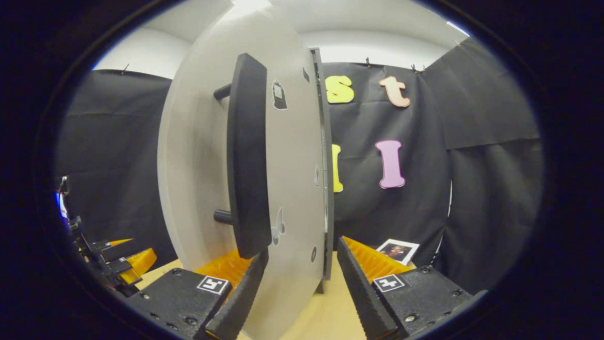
How far back from the lens is pixel <424, 153>? Give it in mm. Roughly is fine.
Maybe 837 mm.

How far back from the lens is pixel <338, 217>? Give it in mm. Roughly is fine.
Maybe 1014 mm.

How far back from the lens is pixel <326, 255>? Give it in mm. Roughly is fine.
Maybe 424 mm.

How far back from the lens is pixel <237, 275>? Give it in mm. Roughly is fine.
Maybe 81 mm.

How far back from the lens is pixel <394, 161>? Give it in mm. Roughly is fine.
Maybe 914 mm.

How far back from the lens is pixel <380, 211>? Give it in mm. Roughly is fine.
Maybe 945 mm.

